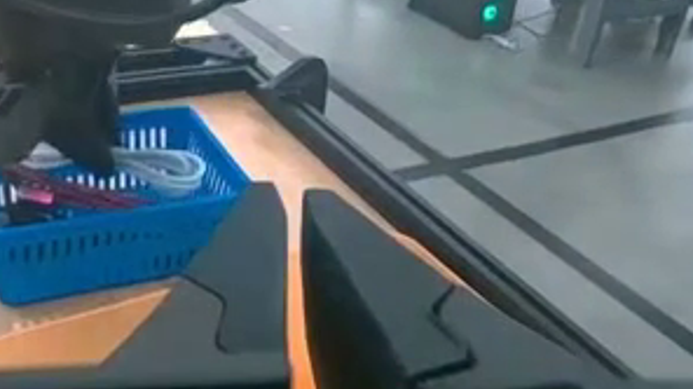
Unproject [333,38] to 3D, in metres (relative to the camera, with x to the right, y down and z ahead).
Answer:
(-0.059, -0.677, 3.294)

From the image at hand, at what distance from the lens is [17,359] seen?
293 millimetres

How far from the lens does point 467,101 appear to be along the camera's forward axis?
9.480 ft

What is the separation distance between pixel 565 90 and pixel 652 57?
713mm

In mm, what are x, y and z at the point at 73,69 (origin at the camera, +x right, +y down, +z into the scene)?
(-135, -61, 362)

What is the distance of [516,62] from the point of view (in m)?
3.334

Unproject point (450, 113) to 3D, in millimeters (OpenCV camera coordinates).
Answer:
(363, -294, 2787)

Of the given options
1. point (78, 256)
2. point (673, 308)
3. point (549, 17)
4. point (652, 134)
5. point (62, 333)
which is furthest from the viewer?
point (549, 17)

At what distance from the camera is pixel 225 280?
77mm

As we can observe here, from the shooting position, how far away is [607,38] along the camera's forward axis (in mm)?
3713

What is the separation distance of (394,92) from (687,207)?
101.5cm

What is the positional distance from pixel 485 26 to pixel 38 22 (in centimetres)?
331.3

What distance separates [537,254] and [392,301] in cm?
209.5

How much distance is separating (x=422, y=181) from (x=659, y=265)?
0.652 meters

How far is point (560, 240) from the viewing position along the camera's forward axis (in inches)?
85.93

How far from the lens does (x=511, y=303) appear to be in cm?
43.1

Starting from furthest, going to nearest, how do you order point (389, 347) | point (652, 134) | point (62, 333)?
point (652, 134), point (62, 333), point (389, 347)

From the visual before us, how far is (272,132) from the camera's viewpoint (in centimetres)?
60.6

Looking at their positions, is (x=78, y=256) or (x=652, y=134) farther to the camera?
(x=652, y=134)

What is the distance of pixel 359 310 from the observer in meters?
0.077

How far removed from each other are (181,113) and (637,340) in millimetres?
1620

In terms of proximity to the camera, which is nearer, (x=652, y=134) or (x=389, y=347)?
(x=389, y=347)
